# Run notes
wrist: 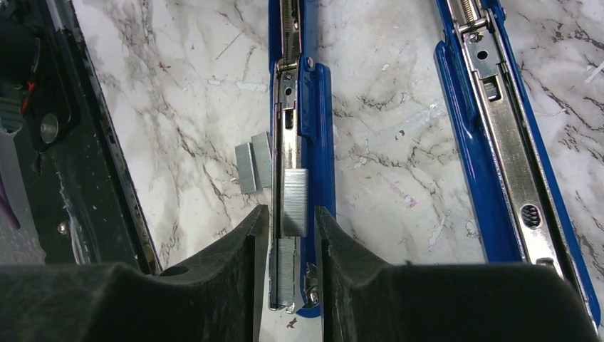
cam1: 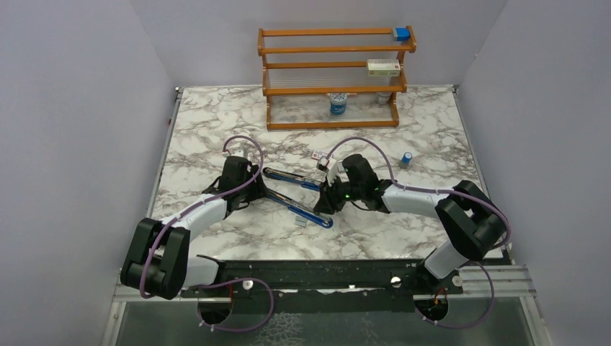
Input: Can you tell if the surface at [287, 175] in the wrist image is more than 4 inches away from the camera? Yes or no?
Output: Yes.
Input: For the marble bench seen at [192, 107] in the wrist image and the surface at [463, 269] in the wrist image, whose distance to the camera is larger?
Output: The marble bench seen at [192, 107] in the wrist image.
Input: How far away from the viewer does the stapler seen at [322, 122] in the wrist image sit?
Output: Approximately 7.1 inches.
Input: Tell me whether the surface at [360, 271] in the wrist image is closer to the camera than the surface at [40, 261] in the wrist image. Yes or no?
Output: Yes.
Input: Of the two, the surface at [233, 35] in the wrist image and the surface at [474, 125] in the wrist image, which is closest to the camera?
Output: The surface at [474, 125] in the wrist image.
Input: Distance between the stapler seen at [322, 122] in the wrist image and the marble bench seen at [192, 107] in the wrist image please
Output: Approximately 4.5 inches.
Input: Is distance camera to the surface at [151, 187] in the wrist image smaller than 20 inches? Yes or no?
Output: Yes.
